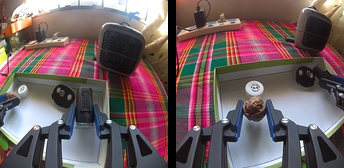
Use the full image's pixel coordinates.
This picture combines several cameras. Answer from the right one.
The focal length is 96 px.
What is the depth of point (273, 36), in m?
0.300
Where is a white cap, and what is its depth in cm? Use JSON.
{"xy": [254, 88], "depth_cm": 13.7}
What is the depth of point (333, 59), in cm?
26.4
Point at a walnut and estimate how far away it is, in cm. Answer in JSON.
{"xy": [254, 110], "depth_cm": 9.8}
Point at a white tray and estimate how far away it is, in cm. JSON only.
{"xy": [308, 112], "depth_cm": 13.6}
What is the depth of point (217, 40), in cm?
26.0
